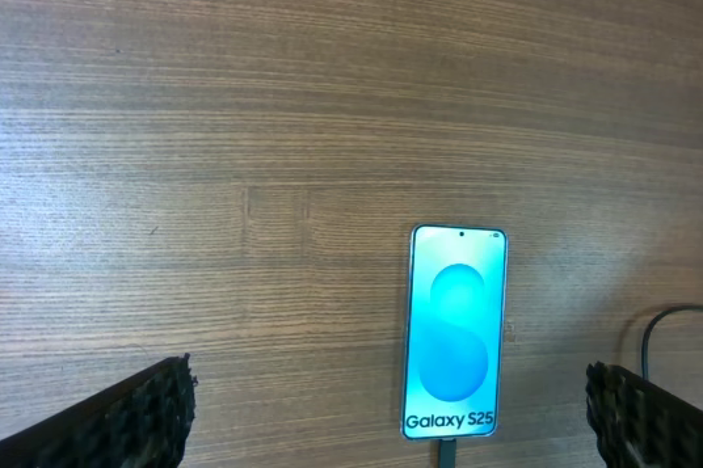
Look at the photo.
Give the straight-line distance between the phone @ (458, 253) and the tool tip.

204 mm

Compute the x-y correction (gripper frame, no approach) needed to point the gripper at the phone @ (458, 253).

right 41 mm; down 69 mm

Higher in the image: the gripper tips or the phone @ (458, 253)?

the phone @ (458, 253)

